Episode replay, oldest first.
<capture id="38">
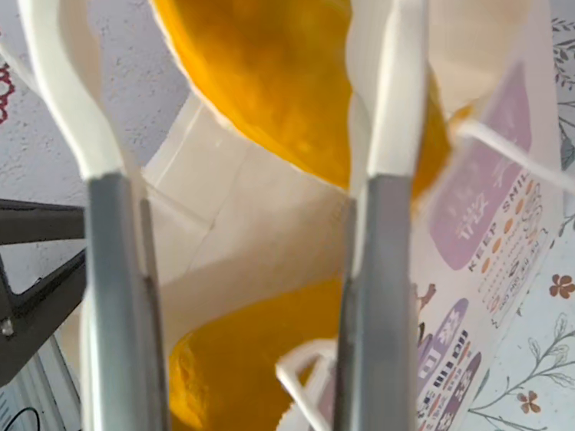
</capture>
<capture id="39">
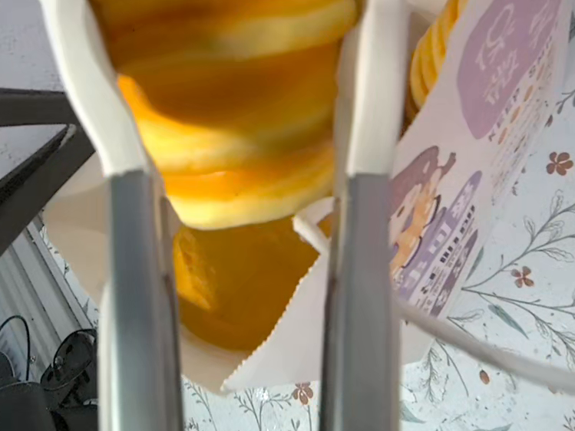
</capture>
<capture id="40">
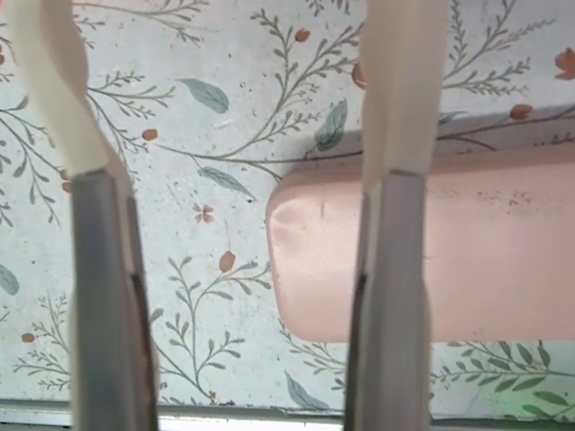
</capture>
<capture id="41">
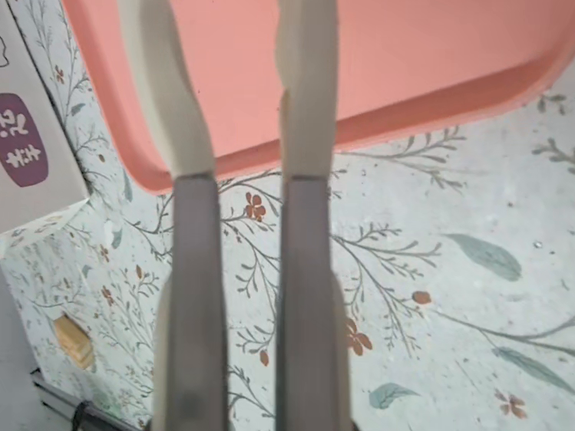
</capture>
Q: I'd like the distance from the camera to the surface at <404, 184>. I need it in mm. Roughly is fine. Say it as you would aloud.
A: one hundred ninety-five millimetres
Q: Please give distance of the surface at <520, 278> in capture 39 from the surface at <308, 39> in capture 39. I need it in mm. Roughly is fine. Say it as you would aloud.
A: three hundred thirty-two millimetres
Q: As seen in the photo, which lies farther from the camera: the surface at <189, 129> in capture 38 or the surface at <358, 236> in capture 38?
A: the surface at <189, 129> in capture 38
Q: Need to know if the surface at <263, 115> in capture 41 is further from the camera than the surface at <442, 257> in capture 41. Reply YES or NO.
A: YES
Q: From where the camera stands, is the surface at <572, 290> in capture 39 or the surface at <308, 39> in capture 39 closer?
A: the surface at <308, 39> in capture 39
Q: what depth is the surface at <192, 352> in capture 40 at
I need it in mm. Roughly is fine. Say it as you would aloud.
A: two hundred seventy-eight millimetres
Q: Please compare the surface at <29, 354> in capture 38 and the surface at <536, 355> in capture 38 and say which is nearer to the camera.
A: the surface at <29, 354> in capture 38
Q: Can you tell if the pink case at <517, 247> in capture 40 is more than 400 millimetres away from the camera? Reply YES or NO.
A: NO
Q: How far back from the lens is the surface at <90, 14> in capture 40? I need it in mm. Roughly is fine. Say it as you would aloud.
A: two hundred thirty-three millimetres
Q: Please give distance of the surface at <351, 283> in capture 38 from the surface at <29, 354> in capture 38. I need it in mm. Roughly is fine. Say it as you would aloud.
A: one hundred eighty-four millimetres
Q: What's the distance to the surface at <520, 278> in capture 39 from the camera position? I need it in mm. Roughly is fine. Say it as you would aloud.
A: three hundred seventy-five millimetres
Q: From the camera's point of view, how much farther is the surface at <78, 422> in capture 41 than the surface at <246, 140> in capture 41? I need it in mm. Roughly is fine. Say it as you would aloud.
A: three hundred fifty-one millimetres
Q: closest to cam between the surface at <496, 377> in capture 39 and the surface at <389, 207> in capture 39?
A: the surface at <389, 207> in capture 39
